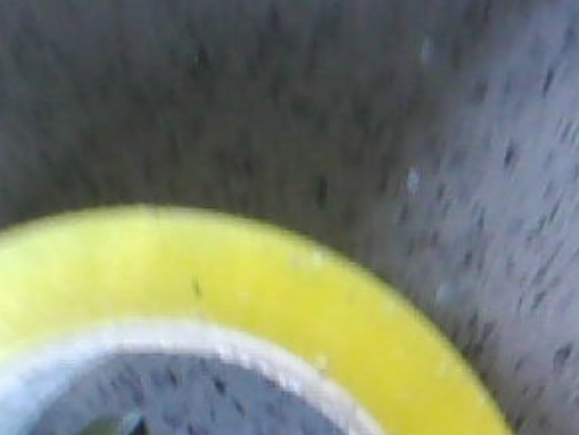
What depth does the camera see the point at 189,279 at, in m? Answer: about 0.121 m
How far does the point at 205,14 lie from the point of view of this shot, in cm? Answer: about 17.3 cm
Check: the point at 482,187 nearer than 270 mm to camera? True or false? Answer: true
